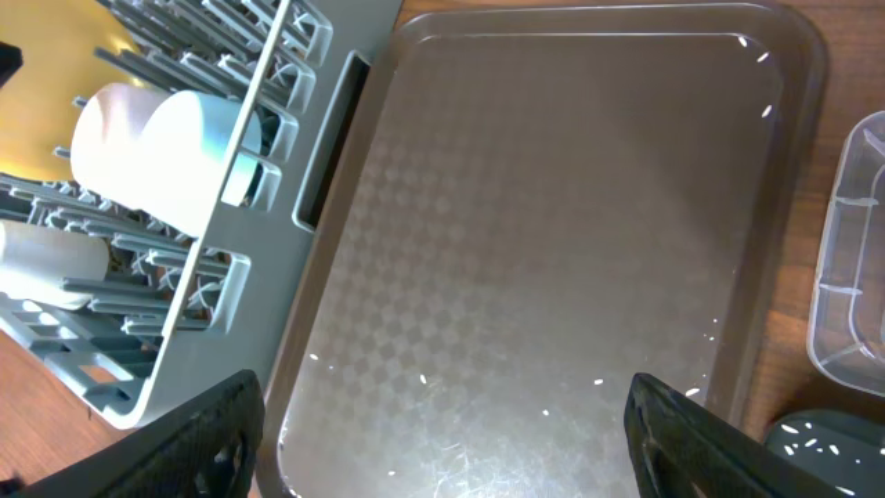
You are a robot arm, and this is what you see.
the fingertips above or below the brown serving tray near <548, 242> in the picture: Below.
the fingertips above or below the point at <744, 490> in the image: Above.
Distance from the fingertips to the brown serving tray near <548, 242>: 8 in.
